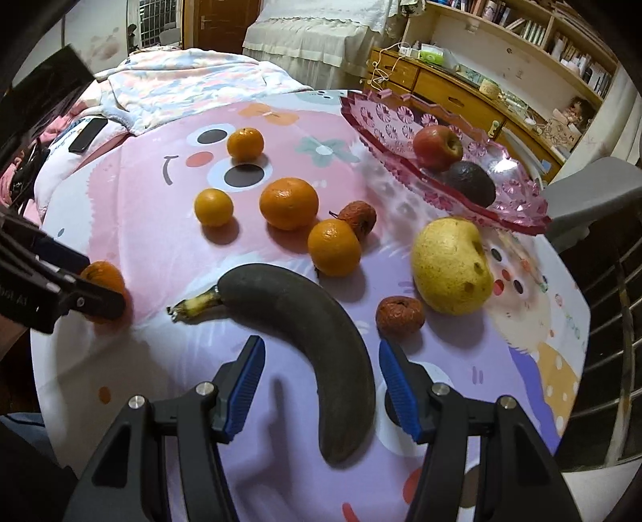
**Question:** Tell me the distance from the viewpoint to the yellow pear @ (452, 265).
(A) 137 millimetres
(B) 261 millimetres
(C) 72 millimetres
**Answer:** A

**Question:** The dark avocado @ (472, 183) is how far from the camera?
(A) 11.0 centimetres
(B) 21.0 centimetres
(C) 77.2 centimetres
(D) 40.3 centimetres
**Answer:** B

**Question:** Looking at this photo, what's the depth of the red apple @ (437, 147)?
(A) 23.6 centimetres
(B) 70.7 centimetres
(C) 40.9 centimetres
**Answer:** A

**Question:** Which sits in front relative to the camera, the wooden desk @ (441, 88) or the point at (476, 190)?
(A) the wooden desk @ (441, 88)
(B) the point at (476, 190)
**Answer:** B

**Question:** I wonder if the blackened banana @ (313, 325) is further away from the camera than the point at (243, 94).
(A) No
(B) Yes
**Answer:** A

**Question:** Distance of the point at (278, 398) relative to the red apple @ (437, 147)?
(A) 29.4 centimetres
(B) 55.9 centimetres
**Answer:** A

